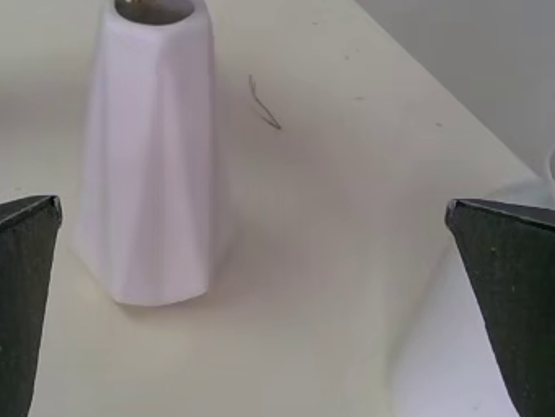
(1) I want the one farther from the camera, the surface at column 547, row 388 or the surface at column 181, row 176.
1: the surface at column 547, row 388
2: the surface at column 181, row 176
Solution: 2: the surface at column 181, row 176
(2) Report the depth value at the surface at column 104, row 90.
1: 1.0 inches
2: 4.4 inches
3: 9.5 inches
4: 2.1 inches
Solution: 3: 9.5 inches
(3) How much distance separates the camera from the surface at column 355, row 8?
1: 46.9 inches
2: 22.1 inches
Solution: 2: 22.1 inches
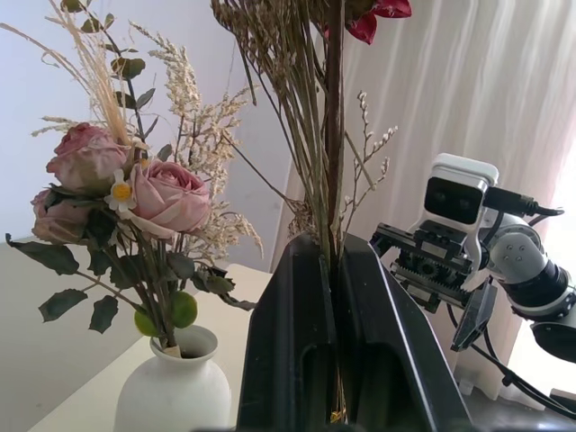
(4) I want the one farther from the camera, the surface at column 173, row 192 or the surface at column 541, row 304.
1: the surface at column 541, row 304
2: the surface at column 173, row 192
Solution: 1: the surface at column 541, row 304
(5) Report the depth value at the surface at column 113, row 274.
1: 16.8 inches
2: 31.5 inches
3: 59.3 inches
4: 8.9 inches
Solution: 4: 8.9 inches
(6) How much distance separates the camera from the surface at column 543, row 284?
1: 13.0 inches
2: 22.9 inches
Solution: 1: 13.0 inches
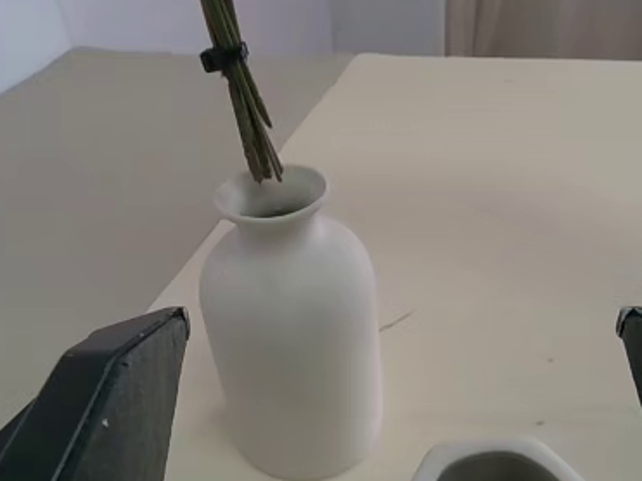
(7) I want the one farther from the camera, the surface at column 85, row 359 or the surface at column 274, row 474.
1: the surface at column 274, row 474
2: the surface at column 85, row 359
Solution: 1: the surface at column 274, row 474
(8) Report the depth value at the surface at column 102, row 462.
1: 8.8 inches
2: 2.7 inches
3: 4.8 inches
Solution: 2: 2.7 inches
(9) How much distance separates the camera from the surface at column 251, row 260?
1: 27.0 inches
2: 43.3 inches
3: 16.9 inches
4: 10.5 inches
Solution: 4: 10.5 inches
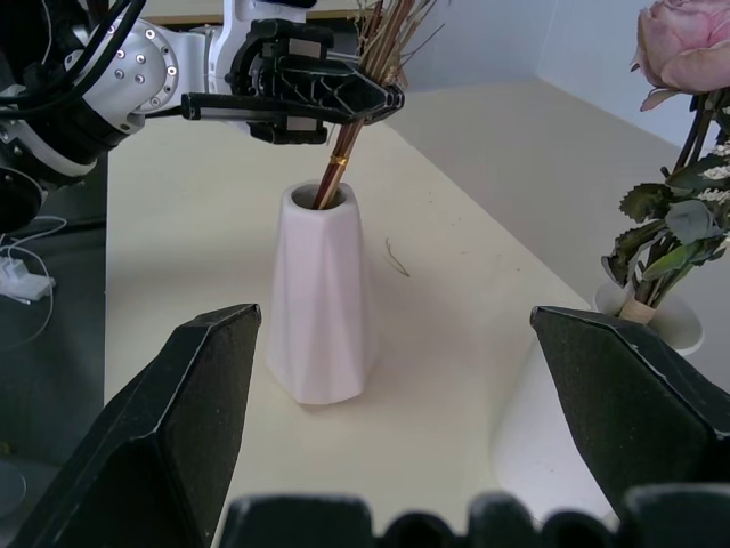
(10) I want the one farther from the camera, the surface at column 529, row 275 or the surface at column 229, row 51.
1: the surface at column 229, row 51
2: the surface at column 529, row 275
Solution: 2: the surface at column 529, row 275
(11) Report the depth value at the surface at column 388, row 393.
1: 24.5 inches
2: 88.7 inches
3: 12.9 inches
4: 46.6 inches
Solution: 3: 12.9 inches
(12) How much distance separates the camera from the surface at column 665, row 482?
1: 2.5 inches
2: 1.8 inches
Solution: 1: 2.5 inches
